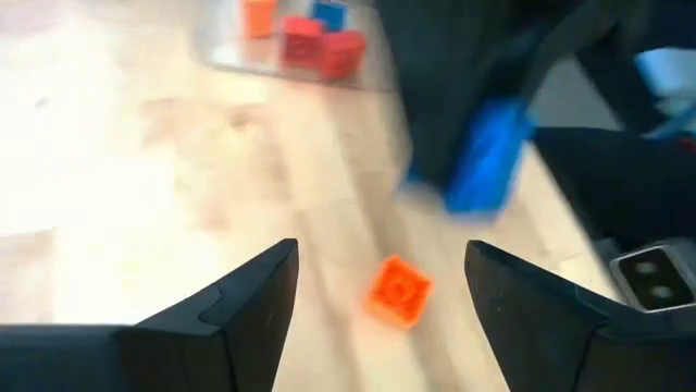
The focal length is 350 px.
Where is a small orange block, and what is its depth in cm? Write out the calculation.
Location: (401, 289)
Edge pixels: (373, 280), (425, 306)
Span in pixels = √((425 − 373)² + (306 − 280)²) = 58 px
Physical span ≈ 3.5 cm
Depth = focal length × physical span ÷ span in pixels = 350 × 3.5 ÷ 58 = 21.1 cm
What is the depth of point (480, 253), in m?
0.096
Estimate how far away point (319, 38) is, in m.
0.296
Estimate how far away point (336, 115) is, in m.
0.294
